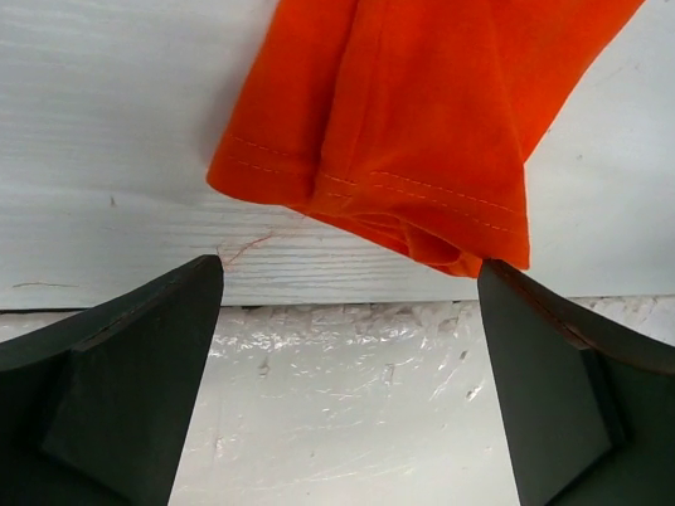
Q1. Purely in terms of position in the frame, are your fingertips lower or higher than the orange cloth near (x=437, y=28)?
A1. lower

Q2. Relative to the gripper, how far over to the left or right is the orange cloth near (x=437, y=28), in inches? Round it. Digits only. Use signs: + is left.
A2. -1

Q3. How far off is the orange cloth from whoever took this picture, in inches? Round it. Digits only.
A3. 6

